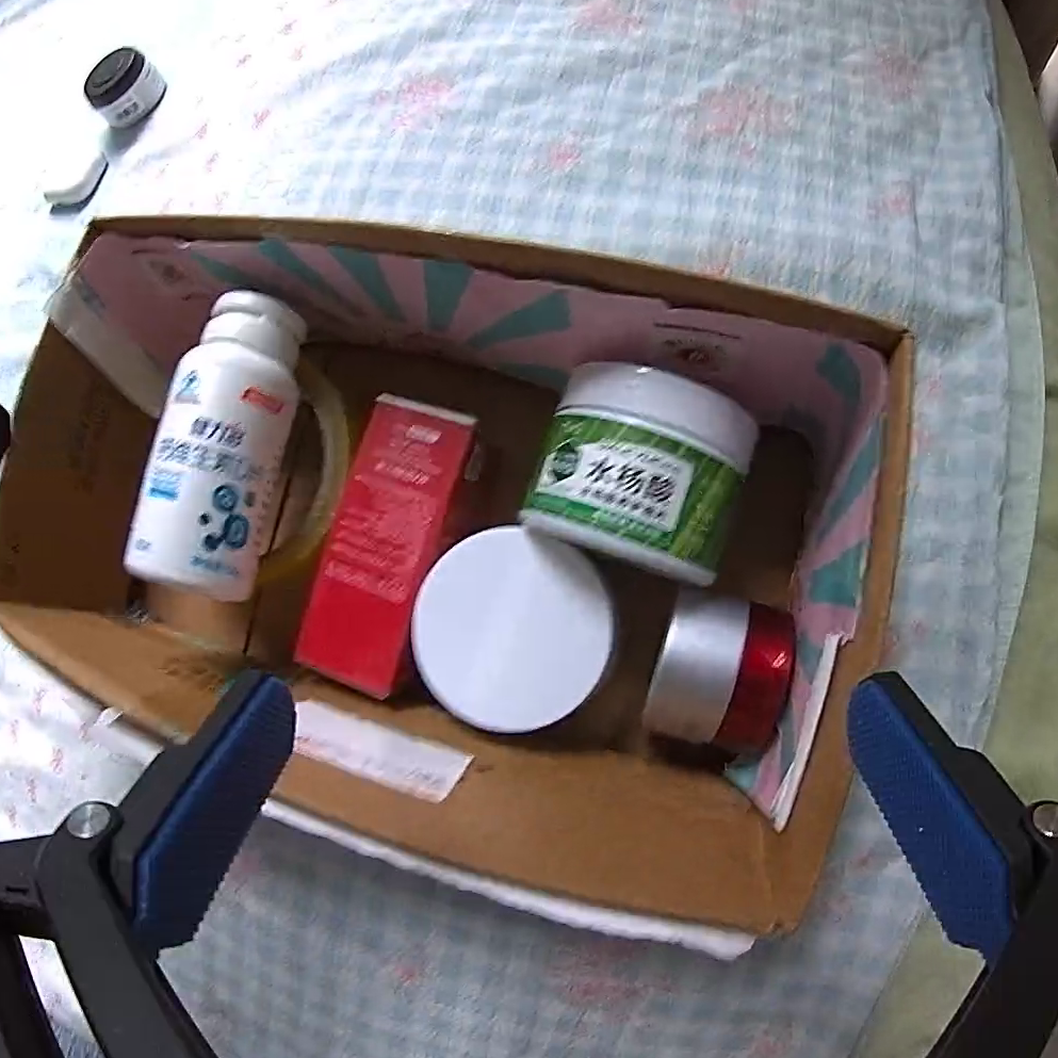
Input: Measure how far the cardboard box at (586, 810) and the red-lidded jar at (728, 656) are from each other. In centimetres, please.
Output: 6.5 cm
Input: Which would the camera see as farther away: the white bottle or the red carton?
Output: the red carton
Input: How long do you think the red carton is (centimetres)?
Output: 10.6 cm
